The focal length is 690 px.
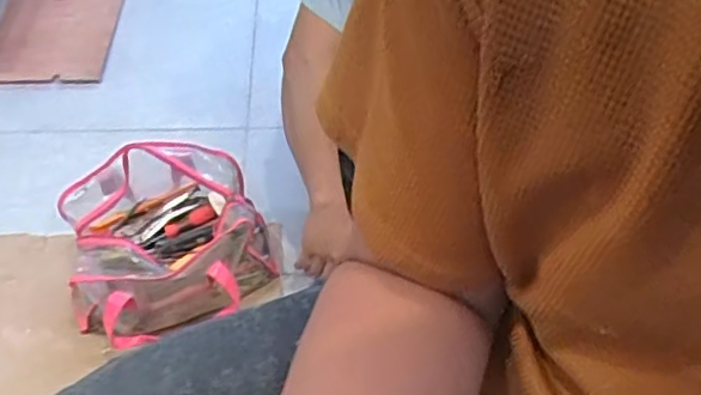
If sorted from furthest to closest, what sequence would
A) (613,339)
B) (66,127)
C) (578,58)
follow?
(66,127) > (613,339) > (578,58)

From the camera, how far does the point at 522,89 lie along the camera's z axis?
247mm

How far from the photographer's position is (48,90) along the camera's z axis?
1.536 meters

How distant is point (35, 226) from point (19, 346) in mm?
411

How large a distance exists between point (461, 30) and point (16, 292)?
120.1 cm

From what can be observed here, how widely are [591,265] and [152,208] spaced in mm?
1051

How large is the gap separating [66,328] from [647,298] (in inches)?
42.80

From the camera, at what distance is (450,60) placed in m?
0.267

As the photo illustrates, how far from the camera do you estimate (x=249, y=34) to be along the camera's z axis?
172.8 centimetres

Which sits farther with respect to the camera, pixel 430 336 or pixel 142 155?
pixel 142 155

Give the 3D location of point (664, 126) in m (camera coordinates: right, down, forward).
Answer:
(0.102, -0.023, 0.223)

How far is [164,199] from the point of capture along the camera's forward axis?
4.032ft

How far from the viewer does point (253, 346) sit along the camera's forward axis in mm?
523

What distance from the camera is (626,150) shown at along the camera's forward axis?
0.794 feet

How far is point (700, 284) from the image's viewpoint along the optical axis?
26.2 cm

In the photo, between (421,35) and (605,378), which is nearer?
(421,35)

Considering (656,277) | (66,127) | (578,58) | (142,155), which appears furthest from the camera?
(66,127)

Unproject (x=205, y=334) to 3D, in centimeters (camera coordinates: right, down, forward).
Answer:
(-11.5, 10.8, 54.5)

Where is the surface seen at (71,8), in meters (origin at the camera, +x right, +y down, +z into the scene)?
(-0.712, -0.480, 1.759)

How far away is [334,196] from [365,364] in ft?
2.644

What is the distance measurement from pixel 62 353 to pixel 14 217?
1.433 ft

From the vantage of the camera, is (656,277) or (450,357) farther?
(450,357)

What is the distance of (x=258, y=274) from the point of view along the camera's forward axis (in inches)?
47.82
